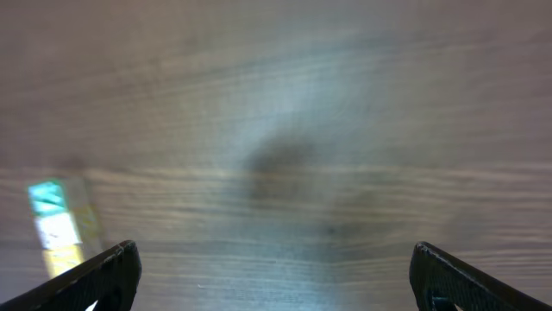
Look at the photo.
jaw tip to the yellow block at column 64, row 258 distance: 25.0cm.
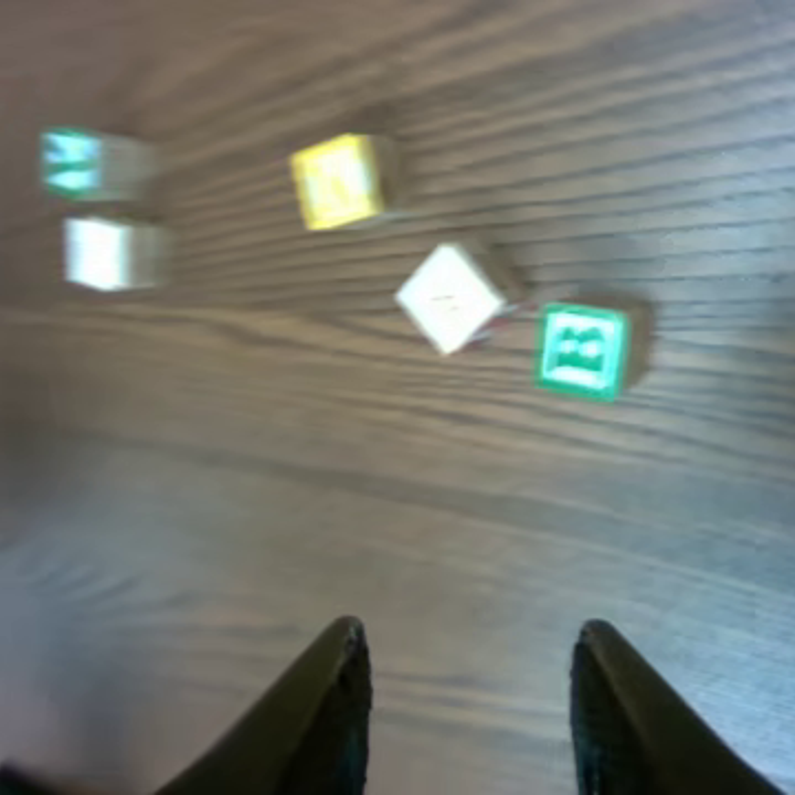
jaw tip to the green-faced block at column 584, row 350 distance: 15.6cm.
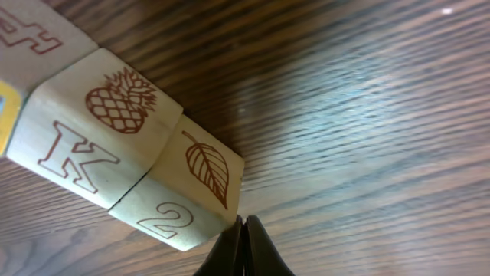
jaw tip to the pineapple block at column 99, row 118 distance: 6.2cm.
